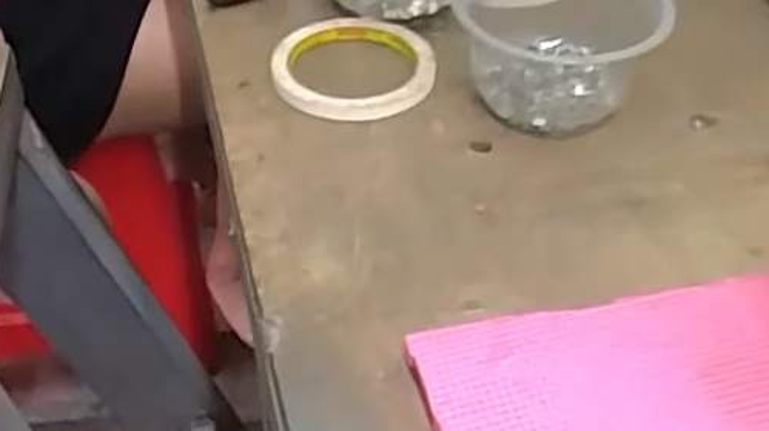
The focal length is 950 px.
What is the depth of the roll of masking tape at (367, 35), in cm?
57.8
